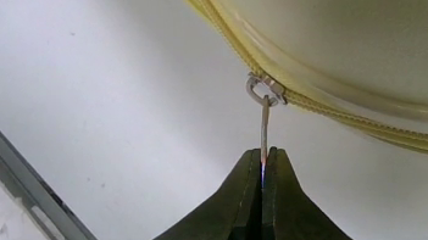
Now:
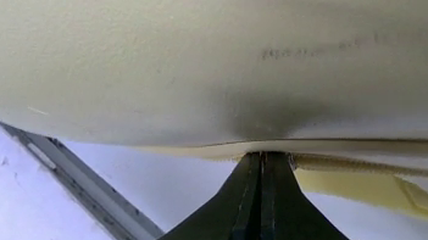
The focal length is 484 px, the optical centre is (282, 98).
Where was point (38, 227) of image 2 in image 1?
out of view
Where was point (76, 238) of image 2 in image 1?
out of view
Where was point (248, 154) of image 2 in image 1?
on the gripper
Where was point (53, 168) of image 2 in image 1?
out of view
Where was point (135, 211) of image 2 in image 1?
out of view
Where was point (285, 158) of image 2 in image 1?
on the gripper
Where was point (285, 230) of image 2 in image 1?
on the gripper
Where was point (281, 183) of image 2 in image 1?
on the gripper
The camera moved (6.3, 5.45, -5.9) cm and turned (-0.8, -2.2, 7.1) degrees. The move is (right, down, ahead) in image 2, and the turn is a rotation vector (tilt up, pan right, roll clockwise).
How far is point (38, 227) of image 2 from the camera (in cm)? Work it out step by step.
Match in image 1: out of view, so can't triangulate
Depth by eye ~ 35.8 cm
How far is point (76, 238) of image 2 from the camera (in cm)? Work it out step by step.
Match in image 1: out of view, so can't triangulate
Depth by eye ~ 33.9 cm
